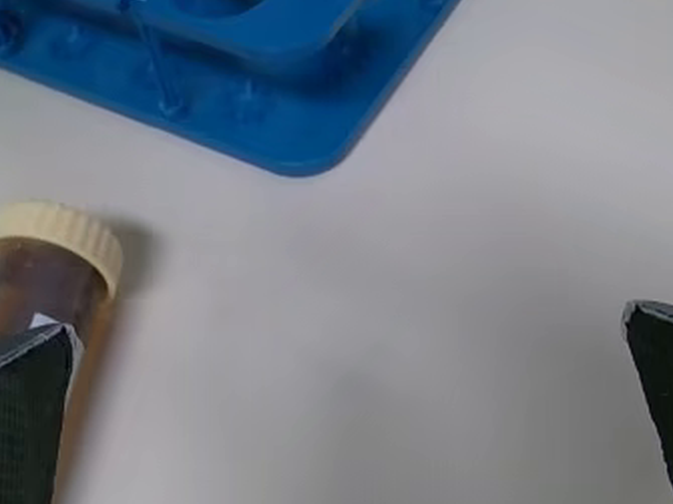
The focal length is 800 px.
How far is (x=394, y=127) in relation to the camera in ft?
0.81

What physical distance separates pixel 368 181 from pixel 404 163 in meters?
0.01

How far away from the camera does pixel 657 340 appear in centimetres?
9.7

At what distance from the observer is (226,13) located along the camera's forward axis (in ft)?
0.75

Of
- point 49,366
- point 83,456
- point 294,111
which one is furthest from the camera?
point 294,111

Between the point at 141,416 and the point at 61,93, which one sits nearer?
the point at 141,416

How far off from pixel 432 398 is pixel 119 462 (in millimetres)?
75

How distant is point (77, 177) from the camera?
0.24 metres

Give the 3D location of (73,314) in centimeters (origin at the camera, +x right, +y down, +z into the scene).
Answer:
(-6.3, 1.5, 18.5)

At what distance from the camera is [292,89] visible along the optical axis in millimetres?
247

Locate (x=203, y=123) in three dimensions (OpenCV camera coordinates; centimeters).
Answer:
(-4.0, -3.9, 23.9)

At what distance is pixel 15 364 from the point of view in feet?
0.26

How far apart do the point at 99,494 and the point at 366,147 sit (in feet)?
0.41

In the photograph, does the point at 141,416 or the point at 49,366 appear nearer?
the point at 49,366

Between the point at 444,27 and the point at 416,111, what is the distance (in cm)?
4.1

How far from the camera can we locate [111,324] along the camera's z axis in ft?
0.67

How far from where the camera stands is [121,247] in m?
0.22

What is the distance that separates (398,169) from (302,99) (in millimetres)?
37

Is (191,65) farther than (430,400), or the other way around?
(191,65)

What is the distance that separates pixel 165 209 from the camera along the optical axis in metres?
0.23

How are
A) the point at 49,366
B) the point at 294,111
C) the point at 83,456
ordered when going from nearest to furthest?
1. the point at 49,366
2. the point at 83,456
3. the point at 294,111

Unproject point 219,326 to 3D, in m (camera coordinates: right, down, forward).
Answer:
(-0.030, 0.019, 0.204)
